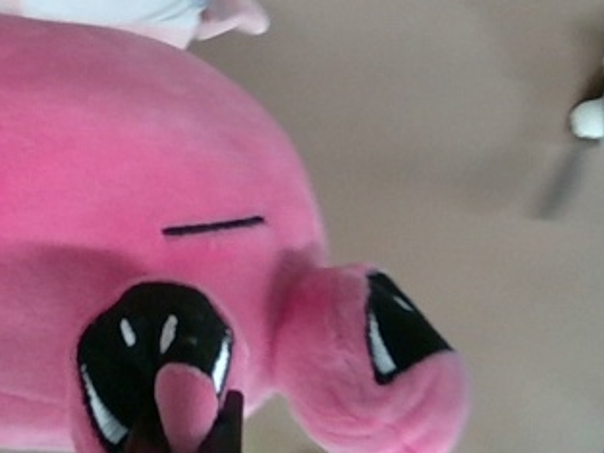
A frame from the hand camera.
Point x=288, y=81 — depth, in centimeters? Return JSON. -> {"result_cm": 58.9}
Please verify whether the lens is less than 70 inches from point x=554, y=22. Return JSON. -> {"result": true}
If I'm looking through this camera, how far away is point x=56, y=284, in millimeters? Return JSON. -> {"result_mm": 177}
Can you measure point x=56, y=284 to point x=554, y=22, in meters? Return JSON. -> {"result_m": 0.663}
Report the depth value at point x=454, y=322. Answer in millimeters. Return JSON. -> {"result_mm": 881}
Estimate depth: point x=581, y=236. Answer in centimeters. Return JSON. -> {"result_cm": 94.5}
